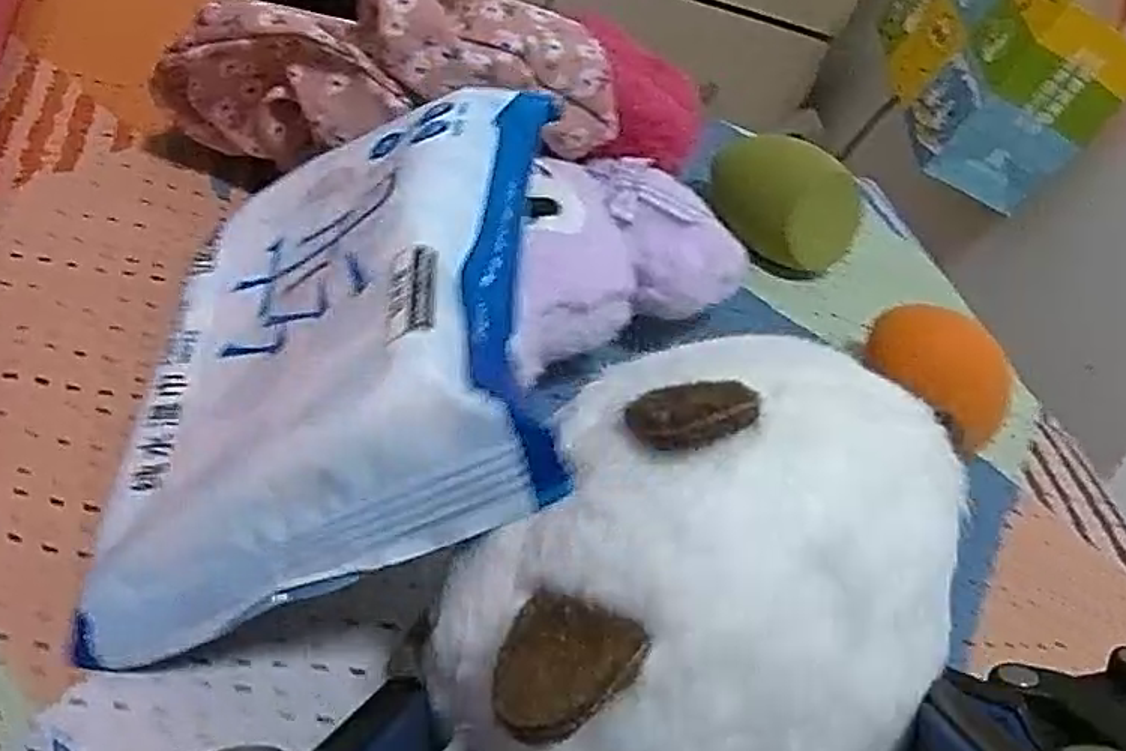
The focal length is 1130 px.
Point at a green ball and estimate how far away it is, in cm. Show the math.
Location: (784, 194)
Opposite edges: (713, 163), (854, 234)
Size in pixels = sqrt((854 - 713)^2 + (234 - 163)^2) = 158 px
Physical size ≈ 5.2 cm
Distance = focal length * physical size / size in pixels = 1130 * 5.2 / 158 = 37.2 cm
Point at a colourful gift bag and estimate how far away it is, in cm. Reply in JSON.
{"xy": [1009, 72], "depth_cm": 82.4}
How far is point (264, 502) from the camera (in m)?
0.144
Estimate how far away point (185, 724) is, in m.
0.158
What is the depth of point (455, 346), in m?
0.139
